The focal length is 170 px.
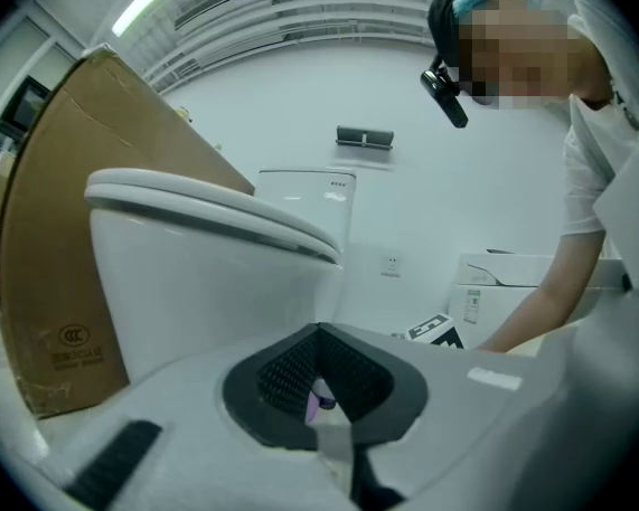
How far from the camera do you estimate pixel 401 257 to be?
27.90 inches

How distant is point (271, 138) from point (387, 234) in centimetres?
89.3

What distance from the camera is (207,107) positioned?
1.057 metres

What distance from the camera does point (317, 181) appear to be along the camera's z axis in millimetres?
527

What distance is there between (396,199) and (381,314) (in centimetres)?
53.4

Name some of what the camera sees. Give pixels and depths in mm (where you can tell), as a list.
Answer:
- plain white wall [285,105]: 899 mm
- tall cardboard box [50,273]
- toilet [196,284]
- socket [394,264]: 710 mm
- strip light [140,2]

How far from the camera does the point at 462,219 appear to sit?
0.678 m

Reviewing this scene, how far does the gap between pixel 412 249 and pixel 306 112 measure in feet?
3.424

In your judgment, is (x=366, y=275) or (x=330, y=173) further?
(x=366, y=275)

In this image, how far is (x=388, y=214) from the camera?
73.5 centimetres

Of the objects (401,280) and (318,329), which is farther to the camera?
(401,280)

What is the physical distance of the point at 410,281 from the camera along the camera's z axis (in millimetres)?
694

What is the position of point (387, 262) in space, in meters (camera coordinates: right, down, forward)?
(0.300, 0.032, 0.715)

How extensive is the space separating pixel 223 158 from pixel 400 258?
774mm

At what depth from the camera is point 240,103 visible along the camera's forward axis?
98.0 centimetres

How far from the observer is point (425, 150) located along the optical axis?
73.3 cm

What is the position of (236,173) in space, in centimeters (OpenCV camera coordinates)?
(-28.0, -27.3, 49.1)

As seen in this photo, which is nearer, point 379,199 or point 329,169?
point 329,169
